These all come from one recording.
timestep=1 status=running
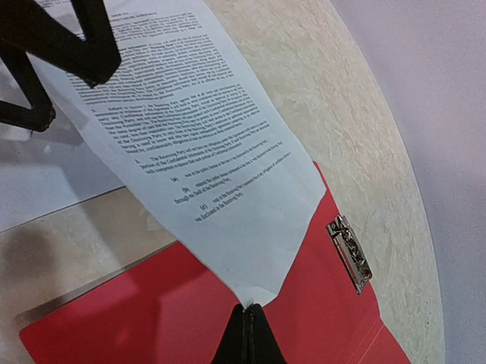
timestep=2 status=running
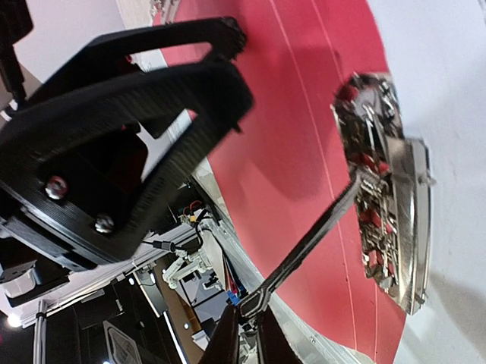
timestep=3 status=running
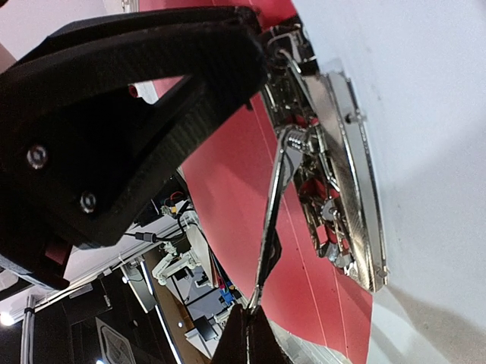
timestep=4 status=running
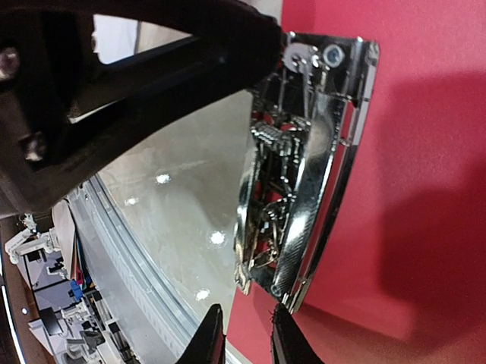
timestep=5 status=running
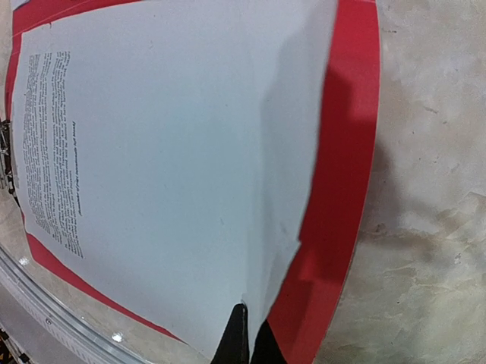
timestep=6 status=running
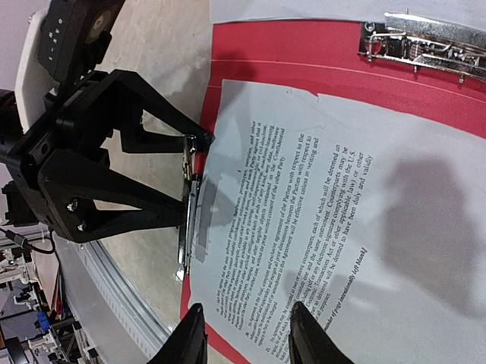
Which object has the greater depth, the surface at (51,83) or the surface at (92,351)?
the surface at (92,351)
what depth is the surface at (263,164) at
about 15.6 cm
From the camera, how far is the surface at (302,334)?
about 6.9 cm
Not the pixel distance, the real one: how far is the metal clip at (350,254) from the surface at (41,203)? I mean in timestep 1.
about 30.0 cm
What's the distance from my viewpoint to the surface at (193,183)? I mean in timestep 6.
about 18.8 cm
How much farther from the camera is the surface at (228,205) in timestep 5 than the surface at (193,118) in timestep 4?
2.1 cm
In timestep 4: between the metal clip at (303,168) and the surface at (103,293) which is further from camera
the surface at (103,293)
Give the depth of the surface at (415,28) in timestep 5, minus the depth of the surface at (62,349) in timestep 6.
-206.6 cm
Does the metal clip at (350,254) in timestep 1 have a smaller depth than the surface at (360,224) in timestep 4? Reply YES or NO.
NO
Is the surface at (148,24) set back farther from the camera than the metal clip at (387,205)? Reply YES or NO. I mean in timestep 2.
YES
